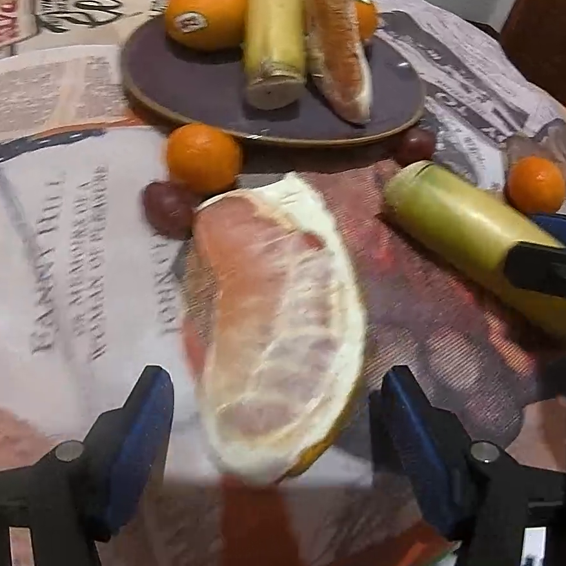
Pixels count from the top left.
The real-world width of the pomelo wedge is close to 5 centimetres.
Of the dark plate and the pomelo wedge, the more remote from the camera is the dark plate.
